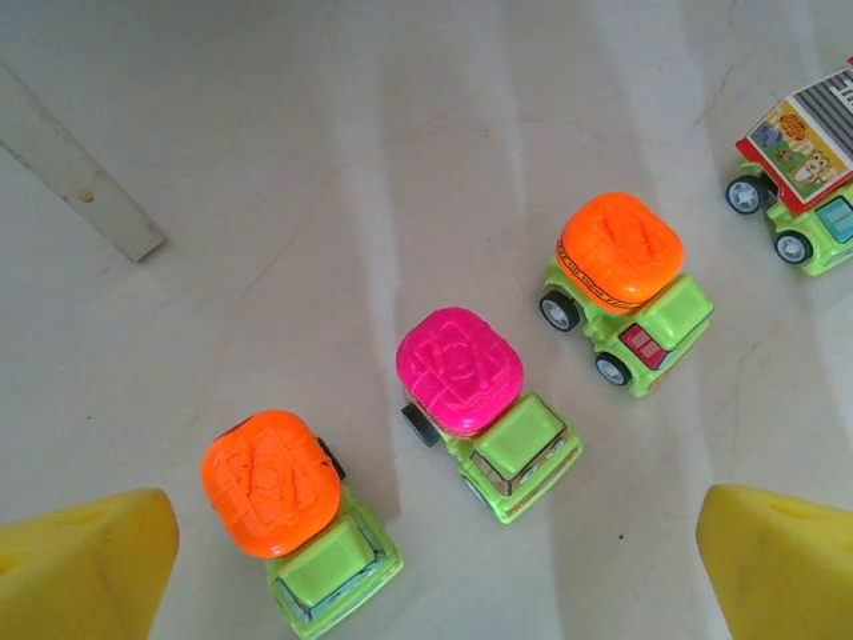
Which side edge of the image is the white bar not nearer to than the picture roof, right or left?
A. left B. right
B.

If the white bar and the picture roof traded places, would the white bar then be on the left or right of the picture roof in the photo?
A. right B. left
A.

